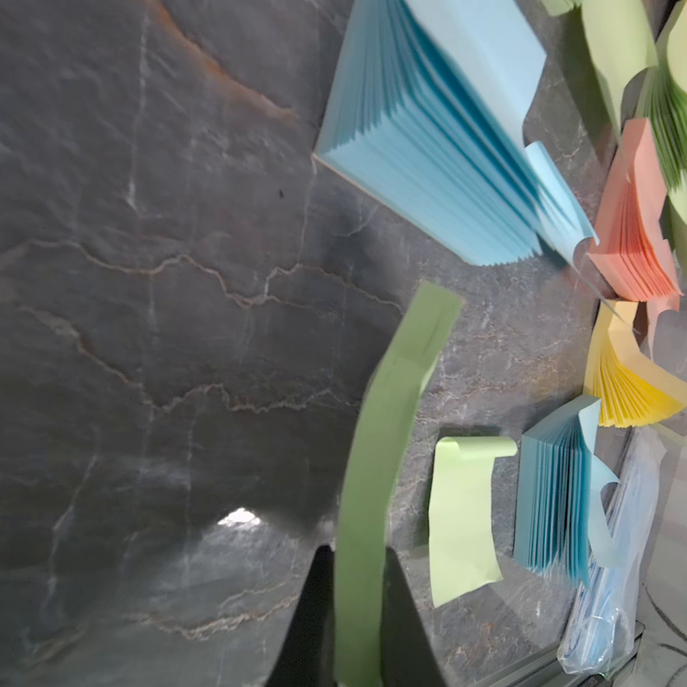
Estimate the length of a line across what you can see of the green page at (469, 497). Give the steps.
Physical span ≈ 7.3 cm
Opposite edges: (458, 596), (477, 437)
Span in pixels = √((477 − 458)² + (596 − 437)²) = 160 px
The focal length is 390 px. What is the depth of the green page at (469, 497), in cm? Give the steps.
Depth = focal length × physical span ÷ span in pixels = 390 × 7.3 ÷ 160 = 17.8 cm
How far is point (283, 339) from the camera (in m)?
0.101
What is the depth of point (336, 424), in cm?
11.8
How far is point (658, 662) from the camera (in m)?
0.612
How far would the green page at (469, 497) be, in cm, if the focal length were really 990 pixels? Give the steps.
Depth = focal length × physical span ÷ span in pixels = 990 × 7.3 ÷ 160 = 45.2 cm
